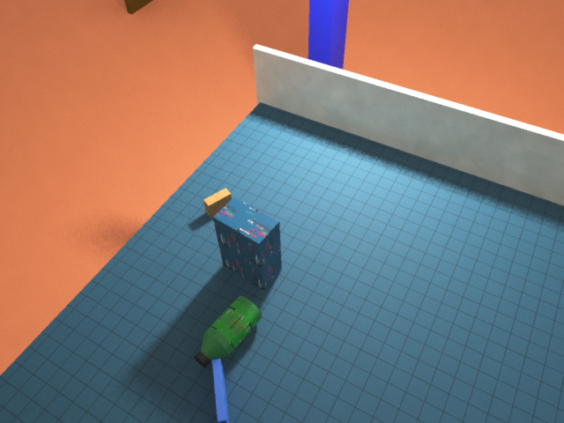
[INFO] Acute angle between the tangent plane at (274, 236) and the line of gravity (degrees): 0
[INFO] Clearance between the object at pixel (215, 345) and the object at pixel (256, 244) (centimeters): 6
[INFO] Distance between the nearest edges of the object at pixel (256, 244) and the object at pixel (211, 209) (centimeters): 11
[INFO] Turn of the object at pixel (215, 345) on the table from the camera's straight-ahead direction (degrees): 40
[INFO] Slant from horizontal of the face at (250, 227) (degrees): 0
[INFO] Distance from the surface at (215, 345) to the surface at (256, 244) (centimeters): 20
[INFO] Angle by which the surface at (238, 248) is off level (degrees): 90
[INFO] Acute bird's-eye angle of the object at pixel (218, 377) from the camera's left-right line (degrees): 80
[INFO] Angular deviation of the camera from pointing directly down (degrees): 40
